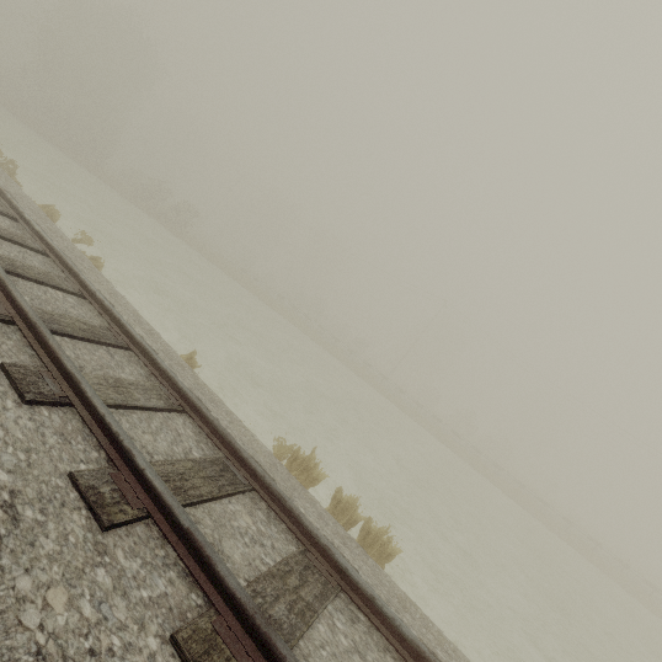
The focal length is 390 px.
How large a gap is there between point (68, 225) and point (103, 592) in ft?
54.8

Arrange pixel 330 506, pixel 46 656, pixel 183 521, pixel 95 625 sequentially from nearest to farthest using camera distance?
pixel 46 656, pixel 95 625, pixel 183 521, pixel 330 506

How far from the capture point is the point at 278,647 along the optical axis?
2.53 meters

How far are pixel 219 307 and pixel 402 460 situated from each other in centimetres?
1234

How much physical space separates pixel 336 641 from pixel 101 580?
6.64ft

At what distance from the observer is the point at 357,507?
6173 mm

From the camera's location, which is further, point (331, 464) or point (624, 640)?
point (624, 640)

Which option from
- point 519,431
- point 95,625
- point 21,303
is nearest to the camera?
point 95,625

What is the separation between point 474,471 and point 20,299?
30122 mm

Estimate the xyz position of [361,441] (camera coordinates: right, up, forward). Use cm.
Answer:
(123, -457, 1614)

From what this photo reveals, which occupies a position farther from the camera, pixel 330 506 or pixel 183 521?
pixel 330 506

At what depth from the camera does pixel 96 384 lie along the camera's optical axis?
4.22 meters

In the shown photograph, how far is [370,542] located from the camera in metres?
5.59

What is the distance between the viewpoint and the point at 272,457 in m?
6.10

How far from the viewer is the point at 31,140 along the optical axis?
2921 cm

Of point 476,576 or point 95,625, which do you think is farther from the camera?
point 476,576

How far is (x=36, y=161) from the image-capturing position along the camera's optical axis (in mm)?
22647

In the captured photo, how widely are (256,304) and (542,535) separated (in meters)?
25.9

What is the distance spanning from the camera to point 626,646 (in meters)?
14.5

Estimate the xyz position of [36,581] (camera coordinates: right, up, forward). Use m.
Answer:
(-1.73, -1.47, 2.25)

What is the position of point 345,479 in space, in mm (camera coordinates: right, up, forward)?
(389, -4177, 10947)

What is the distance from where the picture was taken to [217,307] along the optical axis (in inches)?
826
